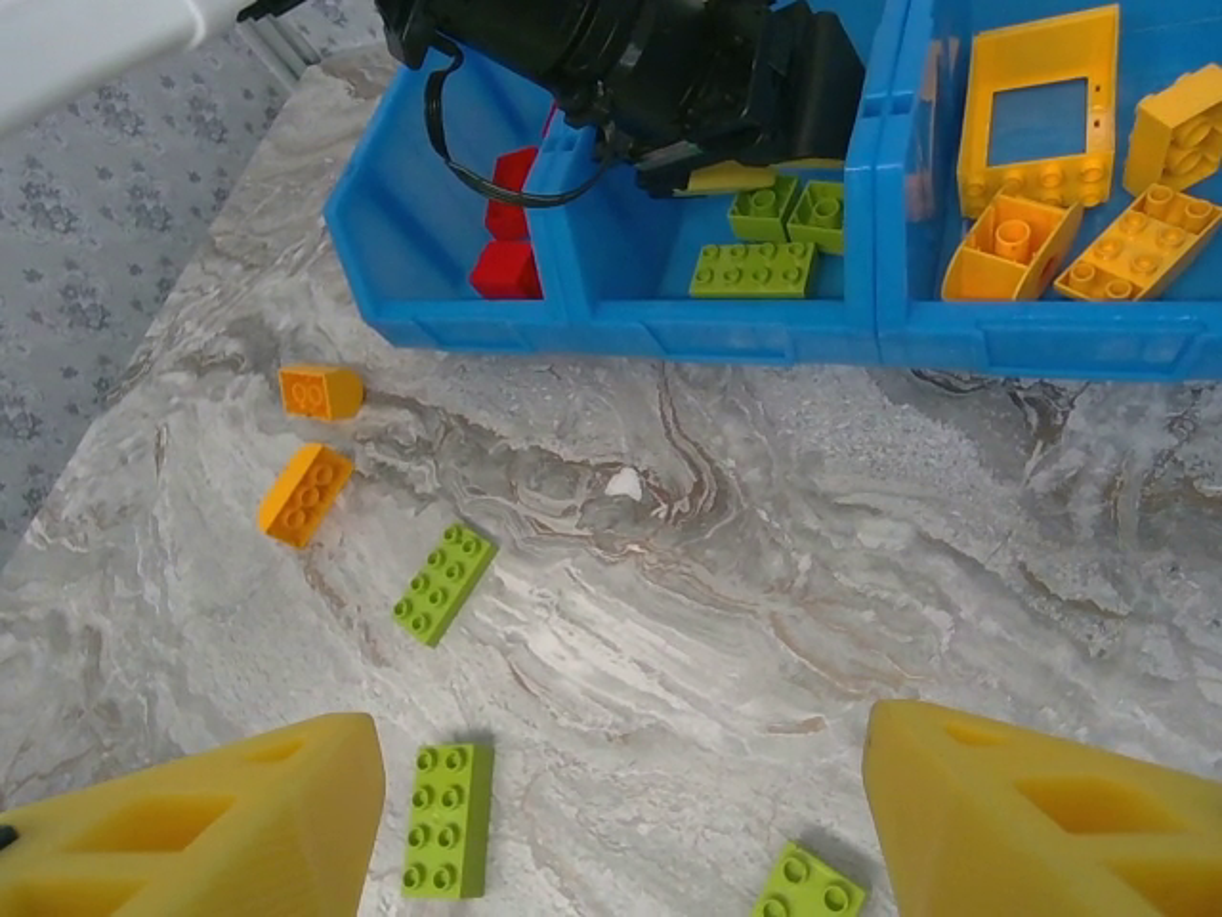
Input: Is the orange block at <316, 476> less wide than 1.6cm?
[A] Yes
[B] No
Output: [B] No
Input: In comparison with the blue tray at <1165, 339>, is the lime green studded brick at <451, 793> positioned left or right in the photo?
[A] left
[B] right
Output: [A] left
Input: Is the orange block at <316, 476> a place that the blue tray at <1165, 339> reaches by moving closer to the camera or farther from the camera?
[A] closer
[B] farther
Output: [B] farther
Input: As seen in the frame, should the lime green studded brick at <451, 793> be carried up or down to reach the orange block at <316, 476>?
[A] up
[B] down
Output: [A] up
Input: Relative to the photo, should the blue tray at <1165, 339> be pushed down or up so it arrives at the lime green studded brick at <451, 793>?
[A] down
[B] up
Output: [A] down
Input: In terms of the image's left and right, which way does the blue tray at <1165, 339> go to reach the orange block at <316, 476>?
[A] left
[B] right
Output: [A] left
